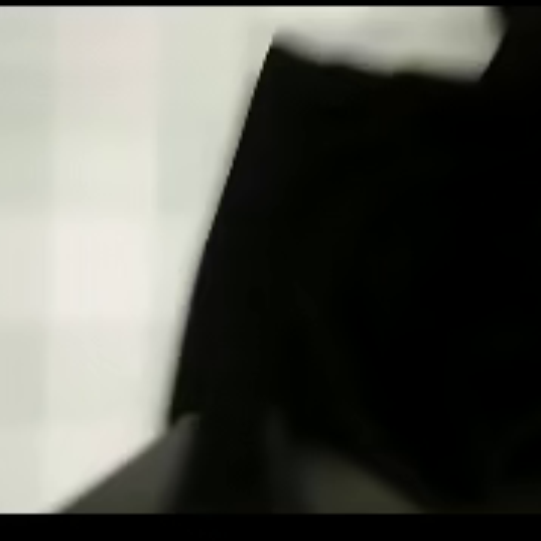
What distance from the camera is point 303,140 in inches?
10.19

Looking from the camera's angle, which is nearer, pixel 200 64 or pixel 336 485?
pixel 336 485

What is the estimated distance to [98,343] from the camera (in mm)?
278

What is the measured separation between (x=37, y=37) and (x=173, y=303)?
11.8cm

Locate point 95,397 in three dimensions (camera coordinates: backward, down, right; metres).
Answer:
(-0.278, 0.052, -0.072)

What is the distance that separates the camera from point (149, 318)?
0.28m

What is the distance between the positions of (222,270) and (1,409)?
0.11 meters

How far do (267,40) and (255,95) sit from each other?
0.03 m

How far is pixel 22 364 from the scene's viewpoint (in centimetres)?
27.5

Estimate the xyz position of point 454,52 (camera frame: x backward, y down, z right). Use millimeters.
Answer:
(-270, -82, 69)

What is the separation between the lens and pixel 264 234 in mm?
256

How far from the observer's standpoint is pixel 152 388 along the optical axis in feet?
0.92

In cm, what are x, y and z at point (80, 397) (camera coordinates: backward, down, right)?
(-27.8, 5.2, -7.8)

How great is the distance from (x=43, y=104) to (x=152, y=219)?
6.3 cm

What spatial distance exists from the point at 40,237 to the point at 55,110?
0.167 feet

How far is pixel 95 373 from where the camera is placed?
27.8 cm

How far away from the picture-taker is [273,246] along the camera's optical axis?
256mm

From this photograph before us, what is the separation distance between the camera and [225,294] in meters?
0.26

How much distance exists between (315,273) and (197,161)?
6.8cm

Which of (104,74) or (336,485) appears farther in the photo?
(104,74)
